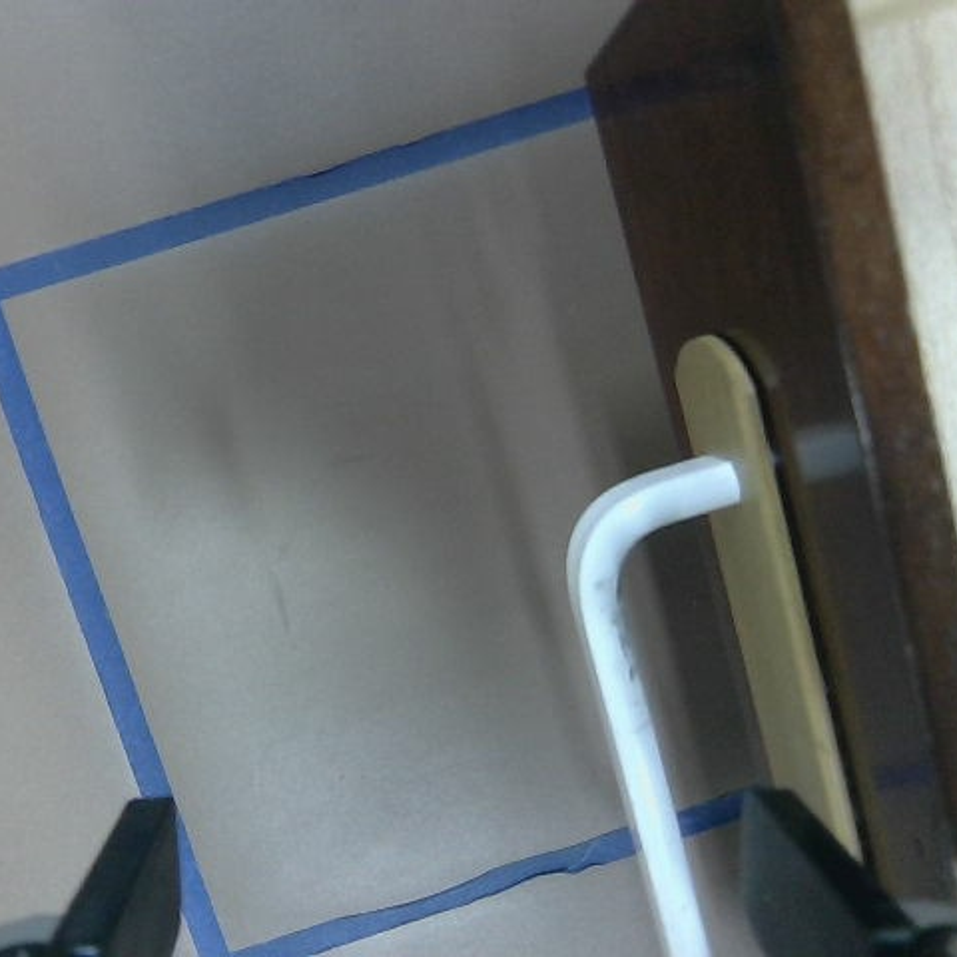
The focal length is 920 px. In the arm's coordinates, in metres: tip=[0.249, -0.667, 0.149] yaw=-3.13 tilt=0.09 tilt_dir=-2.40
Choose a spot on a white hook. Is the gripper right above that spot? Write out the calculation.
White hook: at (698, 487)
Where the gripper would land: (394, 630)
Error right in the image ≈ 0.046 m
Error up in the image ≈ 0.054 m
Image right, in the arm's axes = (cos(yaw), sin(yaw)) = (cos(-3.13), sin(-3.13)) = (-1.000, -0.012)
Image up, in the arm's axes = (-sin(yaw), cos(yaw)) = (0.012, -1.000)
Move = error right × image right + error up × image up = 0.046 × (-1.000, -0.012) + 0.054 × (0.012, -1.000) = (-0.045, -0.055) m
Target = tip + move = (0.249, -0.667) + (-0.045, -0.055) = (0.204, -0.722) m
Length of the move = √((-0.045)² + (-0.055)²) = 0.071 m
Lined up (within 0.02 m)? 0.071 ≥ 0.02, so no
